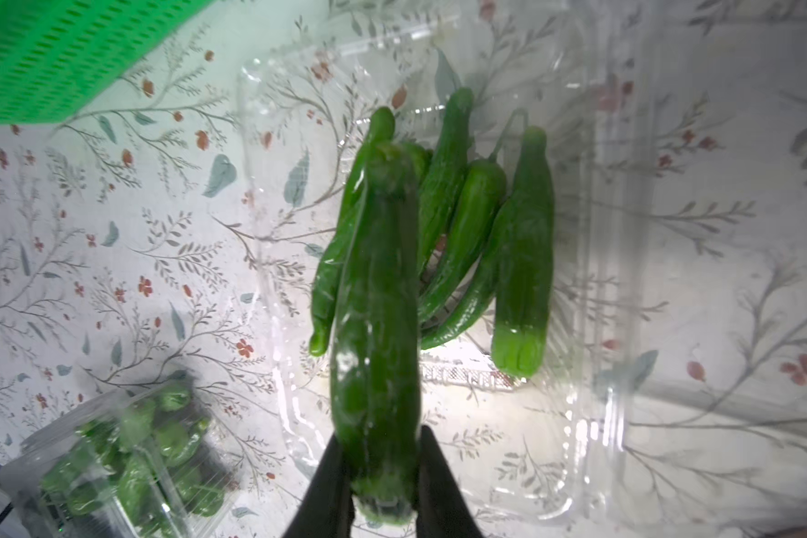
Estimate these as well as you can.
**Move the jaws to point at the green basket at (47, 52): how far each way? Roughly is fine.**
Left by 19 centimeters, then up by 11 centimeters

**Move the jaws to point at the container at (123, 475): how far each way? Roughly is fine.**
Left by 19 centimeters, then down by 14 centimeters

**What forward advance puts the fingertips level with the container at (123, 475)? Roughly is fine.**
7 centimeters

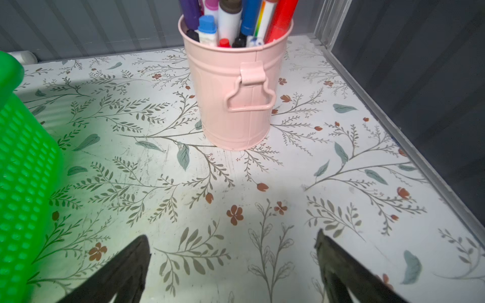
**Move the jaws to point at the container at (235, 76): how far each way? Roughly is fine.**
Left by 0 centimeters, then up by 7 centimeters

**Move the jaws to point at the lid at (208, 27): how far each way? Roughly is fine.**
Left by 2 centimeters, then up by 11 centimeters

**What forward advance puts the fingertips level with the lid at (208, 27)? Roughly is fine.**
8 centimeters

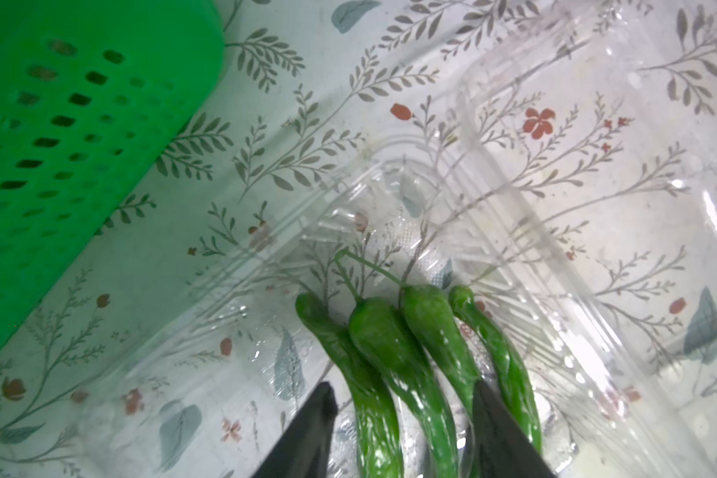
**Move the jaws to point at the container at (433, 206): how far each way? Roughly is fine.**
Right by 2 centimeters, then up by 3 centimeters

**What forward advance puts the fingertips level with the container at (433, 206)? Roughly is fine.**
6 centimeters

